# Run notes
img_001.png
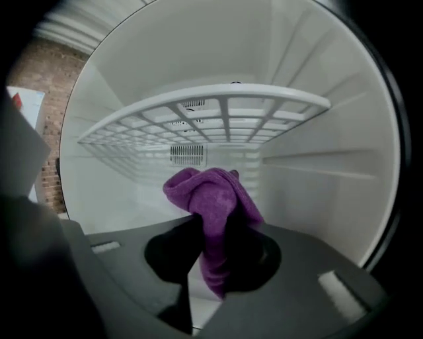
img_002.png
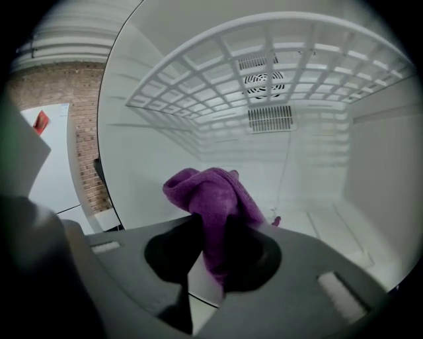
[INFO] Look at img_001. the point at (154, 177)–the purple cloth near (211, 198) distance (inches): 9.1
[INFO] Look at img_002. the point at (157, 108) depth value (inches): 5.5
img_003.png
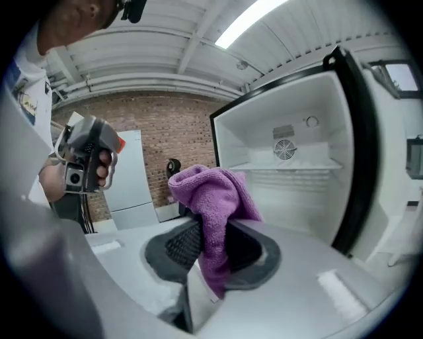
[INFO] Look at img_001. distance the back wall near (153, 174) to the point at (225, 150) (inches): 8.1
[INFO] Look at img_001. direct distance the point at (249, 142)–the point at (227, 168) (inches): 2.8
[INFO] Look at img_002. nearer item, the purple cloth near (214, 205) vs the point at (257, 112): purple cloth near (214, 205)
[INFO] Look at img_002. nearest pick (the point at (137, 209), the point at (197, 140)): point at (137, 209)
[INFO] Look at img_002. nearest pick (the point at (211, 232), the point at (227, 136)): point at (211, 232)
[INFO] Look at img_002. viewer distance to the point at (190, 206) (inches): 3.7
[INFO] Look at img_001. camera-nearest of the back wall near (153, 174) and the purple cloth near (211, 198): purple cloth
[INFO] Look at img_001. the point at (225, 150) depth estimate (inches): 8.4
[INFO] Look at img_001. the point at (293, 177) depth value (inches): 3.2
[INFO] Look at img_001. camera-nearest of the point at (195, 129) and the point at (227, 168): point at (195, 129)
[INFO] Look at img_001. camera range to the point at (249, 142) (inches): 6.9
